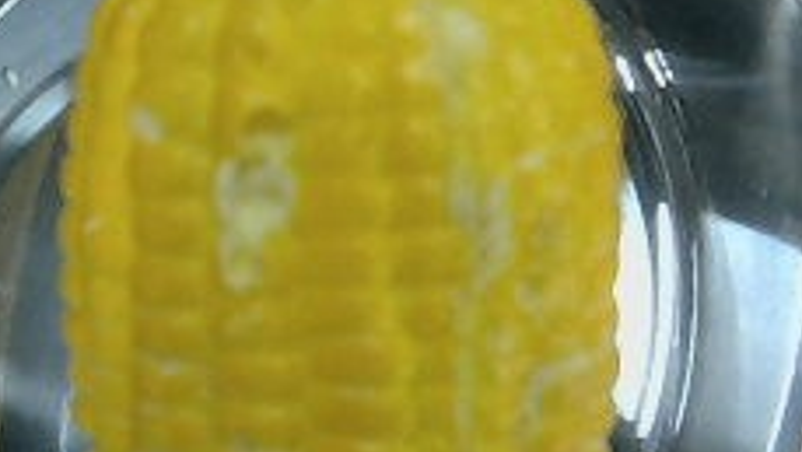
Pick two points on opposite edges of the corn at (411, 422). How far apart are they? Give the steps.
Physical span ~ 4.8 cm
Endpoints: (78, 422), (607, 422)
Span in the image = 607 - 78 = 529 px
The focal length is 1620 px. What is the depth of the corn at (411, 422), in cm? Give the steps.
Depth = focal length * physical span / span in the image = 1620 * 4.8 / 529 = 14.7 cm
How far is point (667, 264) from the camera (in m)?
0.335
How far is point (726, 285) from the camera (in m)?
0.326
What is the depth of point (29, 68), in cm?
29.0
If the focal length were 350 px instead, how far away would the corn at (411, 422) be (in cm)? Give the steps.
Depth = focal length * physical span / span in the image = 350 * 4.8 / 529 = 3.2 cm
